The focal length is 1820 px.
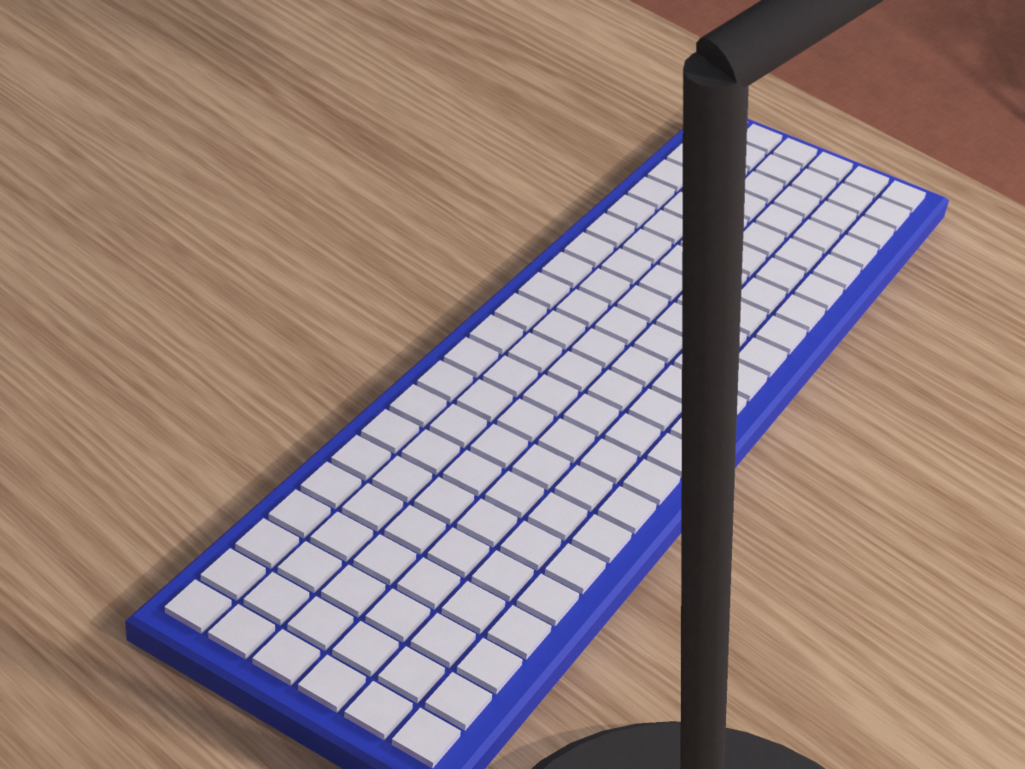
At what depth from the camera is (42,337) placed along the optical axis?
29.54 inches

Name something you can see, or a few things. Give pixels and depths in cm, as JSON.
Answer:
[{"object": "keyboard", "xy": [521, 471], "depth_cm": 69.1}]

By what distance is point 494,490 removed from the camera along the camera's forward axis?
0.68 m

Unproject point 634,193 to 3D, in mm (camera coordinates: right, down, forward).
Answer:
(56, -88, 840)

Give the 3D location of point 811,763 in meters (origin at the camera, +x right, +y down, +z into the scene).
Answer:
(0.097, 0.124, 0.595)

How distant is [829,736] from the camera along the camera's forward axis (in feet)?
2.06

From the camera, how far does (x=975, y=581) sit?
0.69 metres

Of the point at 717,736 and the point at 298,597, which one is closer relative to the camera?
the point at 717,736

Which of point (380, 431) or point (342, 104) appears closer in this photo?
point (380, 431)

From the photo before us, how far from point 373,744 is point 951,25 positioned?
2.31m

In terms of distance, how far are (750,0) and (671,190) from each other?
6.337 ft

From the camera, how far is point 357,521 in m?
0.67

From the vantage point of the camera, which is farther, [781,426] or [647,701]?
[781,426]

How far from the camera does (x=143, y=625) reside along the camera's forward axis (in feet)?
2.03

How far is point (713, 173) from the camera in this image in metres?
0.34

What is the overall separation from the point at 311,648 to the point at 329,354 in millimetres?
177

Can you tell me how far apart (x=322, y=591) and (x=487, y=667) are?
0.07 m

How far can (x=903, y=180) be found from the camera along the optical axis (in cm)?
87.5
